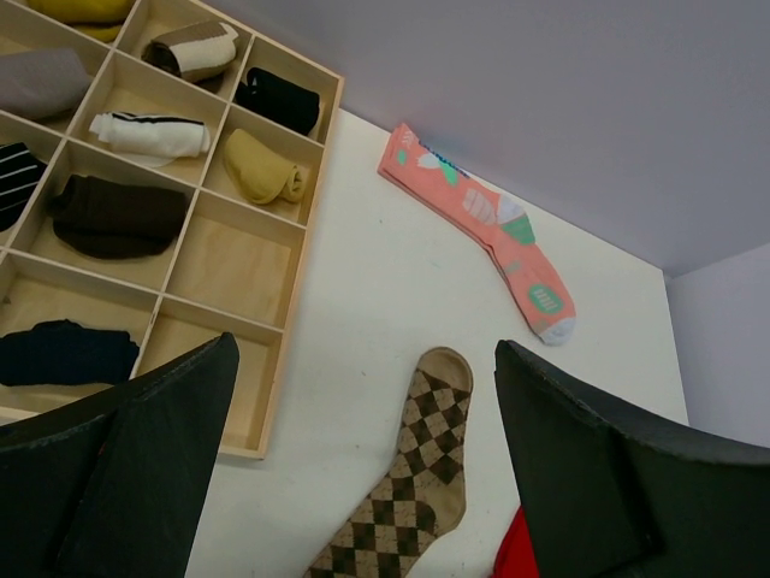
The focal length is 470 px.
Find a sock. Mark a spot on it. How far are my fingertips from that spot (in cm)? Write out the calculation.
Where the fingertips would meet: pixel (364, 348), depth ≈ 14.9 cm
Sock: pixel (490, 217), depth ≈ 67.0 cm
Ahead = object depth - fingertip depth = 67.0 - 14.9 = 52.1 cm
Right of the fingertips ≈ 15.8 cm
Down from the fingertips ≈ -12.4 cm
Distance = √(ahead² + right² + down²) = √(52.1² + 15.8² + (-12.4)²) = 55.8 cm
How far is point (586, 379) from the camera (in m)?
0.685
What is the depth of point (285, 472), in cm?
43.5
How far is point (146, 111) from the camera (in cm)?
47.4
